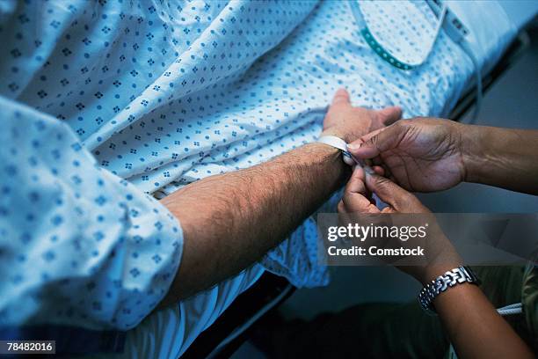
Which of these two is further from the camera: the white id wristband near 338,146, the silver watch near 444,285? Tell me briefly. Farther: the white id wristband
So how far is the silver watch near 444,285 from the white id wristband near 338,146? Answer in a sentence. It's about 20.2 centimeters.
